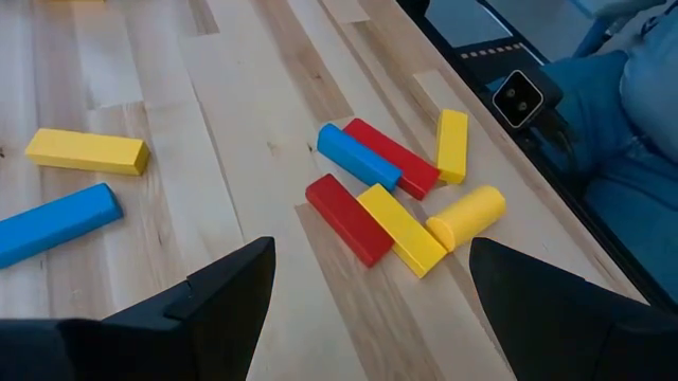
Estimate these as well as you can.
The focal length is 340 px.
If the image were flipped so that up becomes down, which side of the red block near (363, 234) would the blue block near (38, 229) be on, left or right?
Left
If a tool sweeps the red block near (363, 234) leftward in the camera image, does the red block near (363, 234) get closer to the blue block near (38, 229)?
Yes
